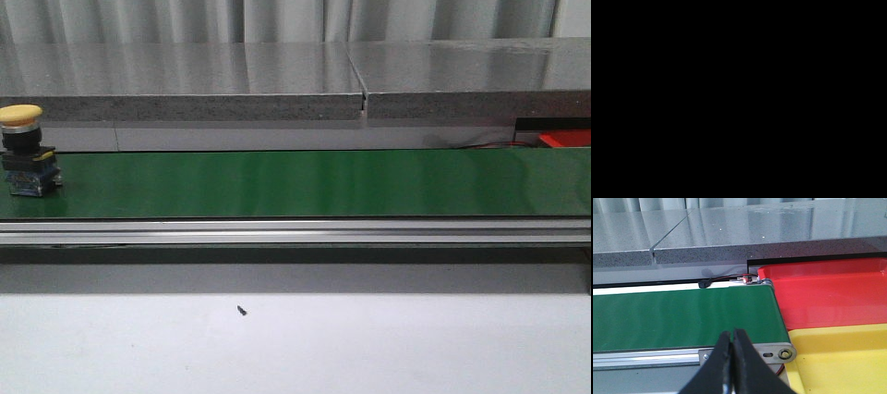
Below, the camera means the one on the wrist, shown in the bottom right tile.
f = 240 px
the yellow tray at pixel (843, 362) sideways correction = 15.1 centimetres to the right.
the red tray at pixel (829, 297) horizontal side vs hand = Right.
